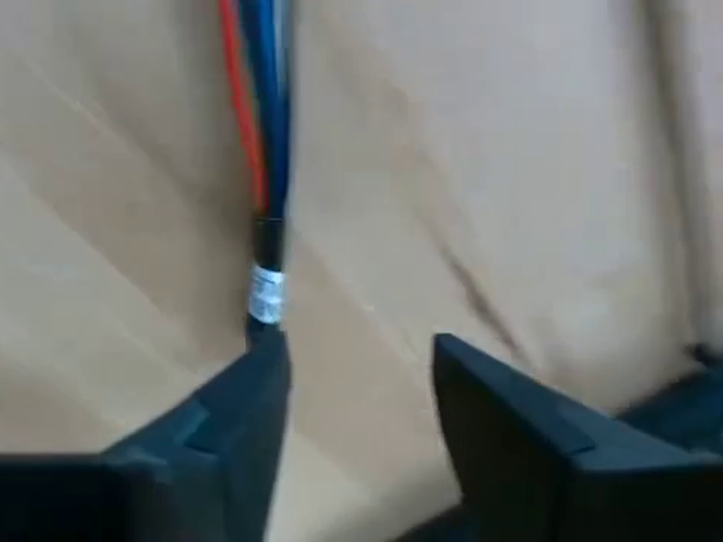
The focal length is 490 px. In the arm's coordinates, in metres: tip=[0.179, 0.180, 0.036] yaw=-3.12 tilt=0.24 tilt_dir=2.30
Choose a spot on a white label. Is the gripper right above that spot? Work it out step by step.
White label: at (268, 286)
Spot straight below the gripper: (329, 256)
Gap right in the image ~ -0.019 m
Gap up in the image ~ -0.006 m
Image right, in the arm's axes = (cos(yaw), sin(yaw)) = (cos(-3.12), sin(-3.12)) = (-1.000, -0.022)
Image up, in the arm's axes = (-sin(yaw), cos(yaw)) = (0.022, -1.000)
Move = gap right * image right + gap up * image up = -0.019 * (-1.000, -0.022) + (-0.006) * (0.022, -1.000) = (0.019, 0.006) m
Goal = tip + move = (0.179, 0.180) + (0.019, 0.006) = (0.198, 0.186) m
Distance to move = sqrt(0.019**2 + 0.006**2) = 0.01992 m
Lined up (within 0.02 m)? 0.01992 < 0.02, so yes
